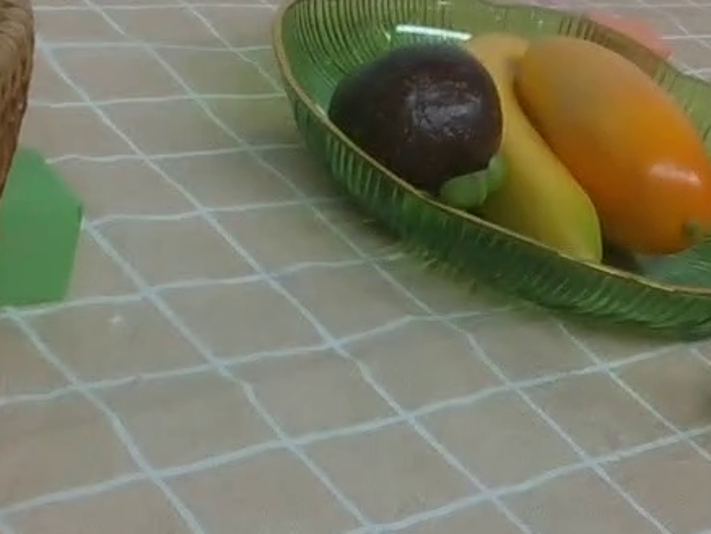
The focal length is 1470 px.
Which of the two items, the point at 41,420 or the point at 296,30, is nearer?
the point at 41,420

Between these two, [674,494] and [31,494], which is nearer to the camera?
[31,494]

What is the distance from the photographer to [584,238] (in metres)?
0.555

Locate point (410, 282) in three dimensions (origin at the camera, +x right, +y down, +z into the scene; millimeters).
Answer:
(21, 6, 555)

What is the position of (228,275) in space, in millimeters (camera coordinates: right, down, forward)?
(-45, 3, 516)

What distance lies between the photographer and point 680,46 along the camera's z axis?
2.989ft

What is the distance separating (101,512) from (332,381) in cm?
11.4

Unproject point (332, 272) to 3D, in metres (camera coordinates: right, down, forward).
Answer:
(-0.008, 0.002, 0.541)

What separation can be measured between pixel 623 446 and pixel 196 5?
1.129ft

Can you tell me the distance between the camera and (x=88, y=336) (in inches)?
17.97

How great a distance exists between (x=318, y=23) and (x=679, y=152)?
0.564 feet

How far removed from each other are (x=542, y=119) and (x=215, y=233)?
0.151m

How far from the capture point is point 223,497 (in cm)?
40.9

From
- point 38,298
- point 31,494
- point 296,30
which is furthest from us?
point 296,30

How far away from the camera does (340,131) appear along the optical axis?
55.7 centimetres

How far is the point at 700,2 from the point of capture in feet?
3.262

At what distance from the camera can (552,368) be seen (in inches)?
20.89

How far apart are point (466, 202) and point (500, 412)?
0.318ft

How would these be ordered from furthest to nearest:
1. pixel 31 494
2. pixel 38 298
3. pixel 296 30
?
1. pixel 296 30
2. pixel 38 298
3. pixel 31 494

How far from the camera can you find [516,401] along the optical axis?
1.659 ft

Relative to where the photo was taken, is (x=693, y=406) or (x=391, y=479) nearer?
(x=391, y=479)

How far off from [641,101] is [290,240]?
0.507 ft

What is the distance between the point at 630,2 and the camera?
36.87 inches
